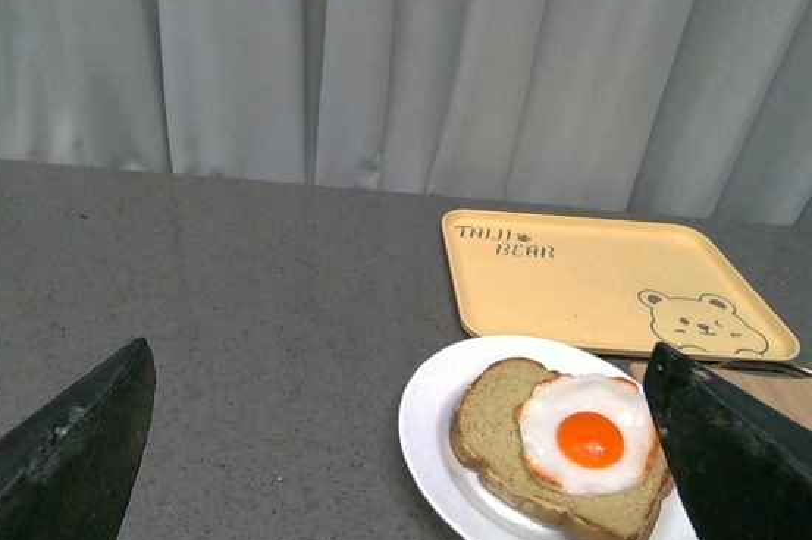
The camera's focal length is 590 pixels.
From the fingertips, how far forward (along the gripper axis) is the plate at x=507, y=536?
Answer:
13.7 centimeters
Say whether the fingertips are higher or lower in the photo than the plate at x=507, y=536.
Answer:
higher
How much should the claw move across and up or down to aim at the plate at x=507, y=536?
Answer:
right: 8.9 centimeters; down: 25.4 centimeters
